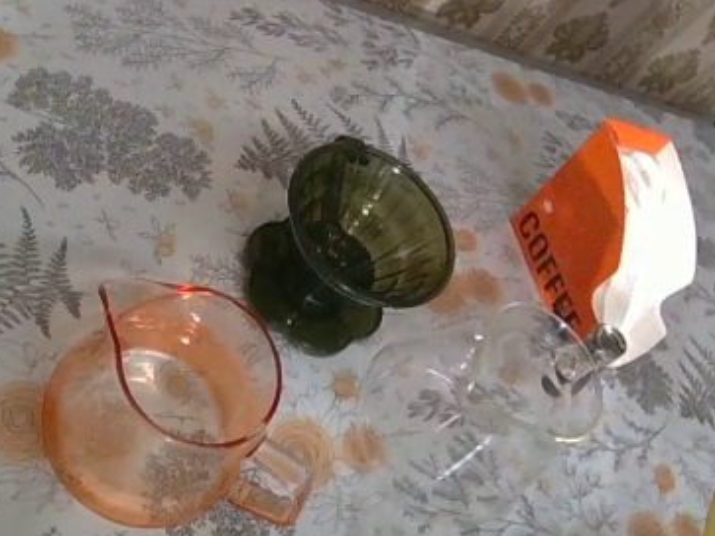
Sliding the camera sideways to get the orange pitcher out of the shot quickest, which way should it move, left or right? Right
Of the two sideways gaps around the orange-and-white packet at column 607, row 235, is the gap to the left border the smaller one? No
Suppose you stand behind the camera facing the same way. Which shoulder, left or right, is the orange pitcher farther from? Right
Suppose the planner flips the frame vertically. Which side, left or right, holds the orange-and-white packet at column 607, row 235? Right
